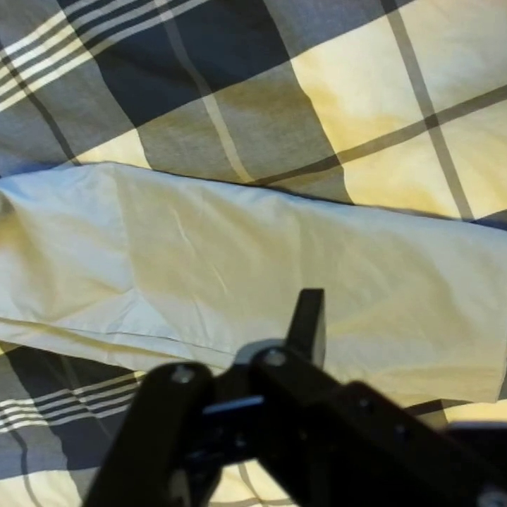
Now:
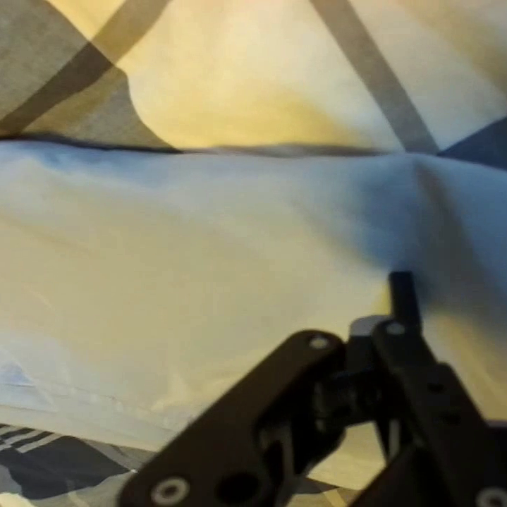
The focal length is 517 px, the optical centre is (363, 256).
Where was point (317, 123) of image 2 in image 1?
[427, 202]
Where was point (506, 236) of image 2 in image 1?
[498, 256]
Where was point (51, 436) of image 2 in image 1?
hidden
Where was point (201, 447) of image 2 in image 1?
on the gripper
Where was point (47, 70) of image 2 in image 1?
[307, 161]
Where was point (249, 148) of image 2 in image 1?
[392, 208]
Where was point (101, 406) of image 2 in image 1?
[230, 354]
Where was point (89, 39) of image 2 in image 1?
[335, 153]
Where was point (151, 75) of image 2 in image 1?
[359, 172]
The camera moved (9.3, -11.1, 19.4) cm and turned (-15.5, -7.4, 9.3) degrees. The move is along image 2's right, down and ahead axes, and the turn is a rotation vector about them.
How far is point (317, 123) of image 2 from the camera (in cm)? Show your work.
Same point in image 1: (427, 202)
Lens distortion: small
Without the rotation = (427, 202) rotated by (15.5, 7.4, -9.3) degrees = (481, 33)
Parallax in x = 481 - 317 = 164 px
Pixels from centre = 481 - 363 = 118 px
Depth = (focal length × move right - pixels from centre × move ahead) / parallax = (517 × 9.3 - 118 × 19.4) / 164 = (4808.1 - 2289.2) / 164 = 2518.9 / 164 = 15.4 cm
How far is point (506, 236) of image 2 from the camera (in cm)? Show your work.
Same point in image 1: (498, 256)
Lens distortion: small
Without the rotation = (498, 256) rotated by (15.5, 7.4, -9.3) degrees = (566, 80)
Parallax in y = 80 - 236 = -156 px
Pixels from centre = 80 - 256 = -176 px
Depth = (focal length × move down - pixels from centre × move ahead) / parallax = (517 × (-11.1) - (-176) × 19.4) / (-156) = (-5738.7 - (-3414.4)) / (-156) = -2324.3 / (-156) = 14.9 cm
